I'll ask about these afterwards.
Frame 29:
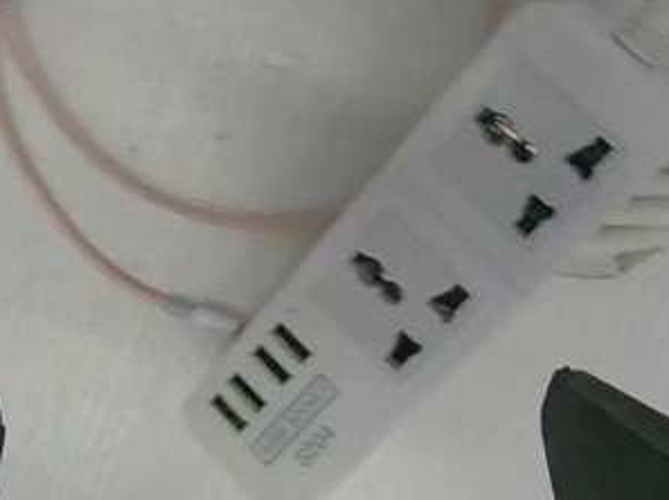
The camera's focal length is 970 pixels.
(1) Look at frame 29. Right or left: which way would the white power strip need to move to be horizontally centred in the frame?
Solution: Left
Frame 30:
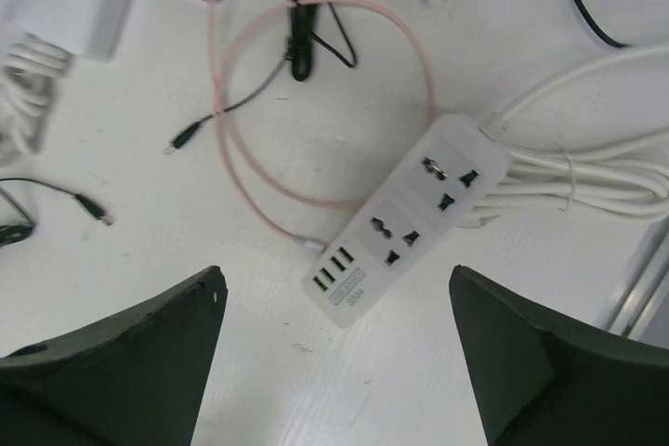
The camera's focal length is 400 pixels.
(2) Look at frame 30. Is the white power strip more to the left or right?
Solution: Right
